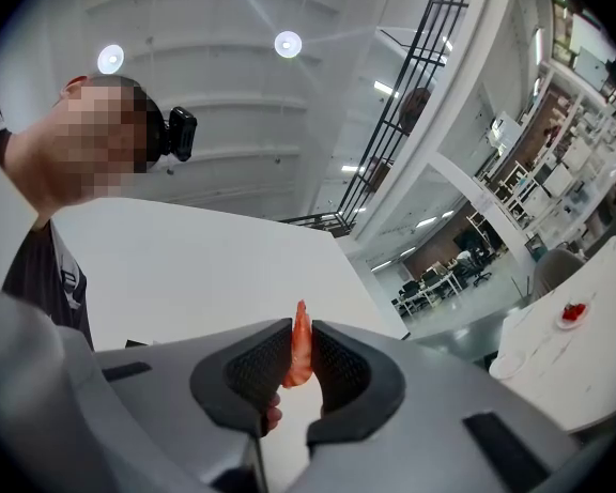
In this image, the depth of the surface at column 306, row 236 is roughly 1.57 metres.
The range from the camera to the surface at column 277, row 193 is 5.71 metres.
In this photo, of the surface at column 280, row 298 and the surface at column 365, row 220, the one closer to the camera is the surface at column 280, row 298.
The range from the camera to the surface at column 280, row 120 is 3.78 metres.
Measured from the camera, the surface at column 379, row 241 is 4.51 metres away.
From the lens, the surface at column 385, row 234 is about 4.28 metres away.
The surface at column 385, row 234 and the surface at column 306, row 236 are 3.50 metres apart.
